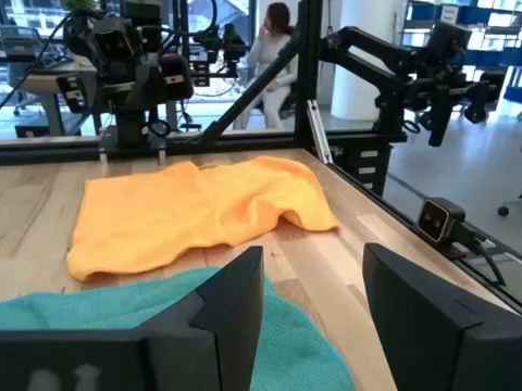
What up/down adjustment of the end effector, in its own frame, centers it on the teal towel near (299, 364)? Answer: down by 15.3 cm
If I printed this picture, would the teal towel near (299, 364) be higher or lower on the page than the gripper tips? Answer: lower
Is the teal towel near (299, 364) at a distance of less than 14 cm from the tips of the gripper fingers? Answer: no
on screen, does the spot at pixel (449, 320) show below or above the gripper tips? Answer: below
